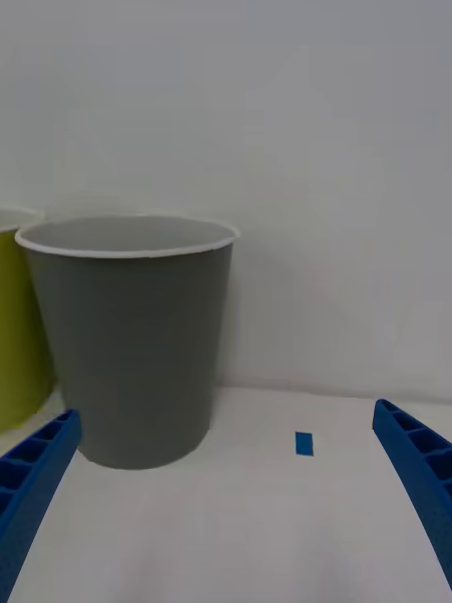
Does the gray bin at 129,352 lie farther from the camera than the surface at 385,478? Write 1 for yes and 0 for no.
0
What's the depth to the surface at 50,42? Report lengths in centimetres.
43.3
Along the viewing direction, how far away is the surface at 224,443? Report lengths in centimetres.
44.6
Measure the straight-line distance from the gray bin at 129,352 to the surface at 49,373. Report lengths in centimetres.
24.0
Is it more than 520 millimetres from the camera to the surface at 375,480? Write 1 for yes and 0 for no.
0
